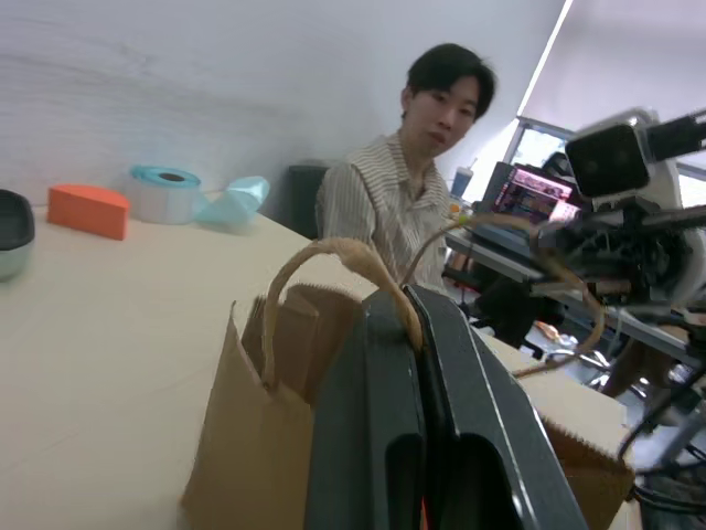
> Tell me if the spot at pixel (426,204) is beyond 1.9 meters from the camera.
no
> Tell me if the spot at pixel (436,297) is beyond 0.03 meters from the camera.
yes
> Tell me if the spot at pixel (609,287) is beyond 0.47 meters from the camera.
no
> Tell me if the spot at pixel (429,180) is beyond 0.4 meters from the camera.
yes
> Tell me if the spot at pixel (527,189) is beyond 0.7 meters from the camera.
yes
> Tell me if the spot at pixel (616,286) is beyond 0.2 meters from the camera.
yes
